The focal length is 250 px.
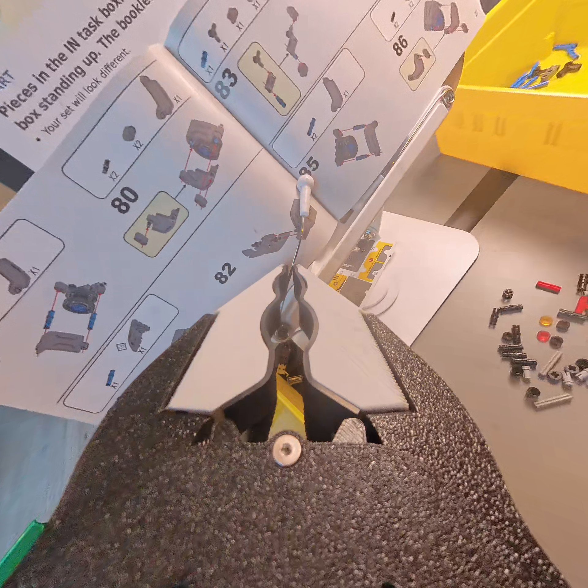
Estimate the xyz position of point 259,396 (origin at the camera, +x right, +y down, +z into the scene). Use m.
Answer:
(-0.010, 0.028, 0.069)

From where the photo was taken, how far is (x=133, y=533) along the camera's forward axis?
4.1 centimetres

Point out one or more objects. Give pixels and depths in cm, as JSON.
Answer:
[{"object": "open instruction booklet", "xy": [178, 178], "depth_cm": 12.1}, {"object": "grey table", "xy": [525, 222], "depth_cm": 25.7}]

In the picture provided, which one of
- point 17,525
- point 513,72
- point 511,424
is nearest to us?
point 511,424

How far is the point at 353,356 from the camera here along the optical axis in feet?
0.260

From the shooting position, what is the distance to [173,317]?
136mm

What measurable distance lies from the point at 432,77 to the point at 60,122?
21.4 cm

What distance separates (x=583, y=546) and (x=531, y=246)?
232 mm

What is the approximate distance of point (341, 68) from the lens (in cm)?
14.2

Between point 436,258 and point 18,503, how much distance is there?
10.154 feet

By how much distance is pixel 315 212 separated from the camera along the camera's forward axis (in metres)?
0.151

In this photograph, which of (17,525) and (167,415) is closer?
(167,415)

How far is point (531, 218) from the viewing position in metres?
0.256

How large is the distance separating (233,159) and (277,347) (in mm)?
262

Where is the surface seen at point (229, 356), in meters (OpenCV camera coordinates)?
(-0.020, 0.020, 0.079)

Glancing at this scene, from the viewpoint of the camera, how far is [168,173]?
11.9 cm

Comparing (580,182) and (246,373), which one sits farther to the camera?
(580,182)

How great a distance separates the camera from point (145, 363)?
138 mm
